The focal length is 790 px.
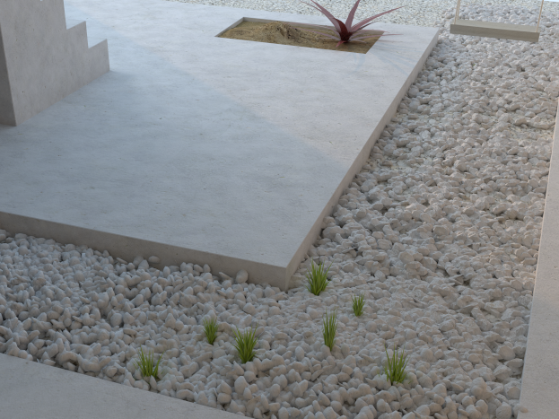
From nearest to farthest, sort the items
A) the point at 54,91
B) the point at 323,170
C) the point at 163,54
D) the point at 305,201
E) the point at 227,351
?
the point at 227,351
the point at 305,201
the point at 323,170
the point at 54,91
the point at 163,54

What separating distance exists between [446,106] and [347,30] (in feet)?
3.51

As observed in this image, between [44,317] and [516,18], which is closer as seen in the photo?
[44,317]

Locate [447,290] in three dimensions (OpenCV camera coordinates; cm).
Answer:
(59, 28, 279)

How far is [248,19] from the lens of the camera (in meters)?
5.79

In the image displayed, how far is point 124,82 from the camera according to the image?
4.50 metres

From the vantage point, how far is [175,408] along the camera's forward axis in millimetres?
2189

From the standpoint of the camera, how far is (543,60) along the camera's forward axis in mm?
5318

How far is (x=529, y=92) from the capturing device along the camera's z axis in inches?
185

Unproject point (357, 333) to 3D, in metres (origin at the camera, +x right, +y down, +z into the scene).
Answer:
(0.25, 0.40, 2.56)

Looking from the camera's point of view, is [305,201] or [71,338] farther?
[305,201]

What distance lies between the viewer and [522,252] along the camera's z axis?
306cm

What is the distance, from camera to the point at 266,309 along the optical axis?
2666mm

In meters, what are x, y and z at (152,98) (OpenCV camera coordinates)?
(-0.67, -0.59, 4.27)

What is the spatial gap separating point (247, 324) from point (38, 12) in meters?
2.17

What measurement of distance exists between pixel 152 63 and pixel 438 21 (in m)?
2.38

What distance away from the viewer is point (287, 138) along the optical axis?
12.5ft

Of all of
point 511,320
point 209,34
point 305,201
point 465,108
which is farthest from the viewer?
point 209,34

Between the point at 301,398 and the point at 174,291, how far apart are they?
0.71 metres

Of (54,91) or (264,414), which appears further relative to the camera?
(54,91)

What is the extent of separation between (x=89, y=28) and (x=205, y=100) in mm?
1627

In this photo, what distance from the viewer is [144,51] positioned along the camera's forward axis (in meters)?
5.01

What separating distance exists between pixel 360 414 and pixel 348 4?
16.4 ft
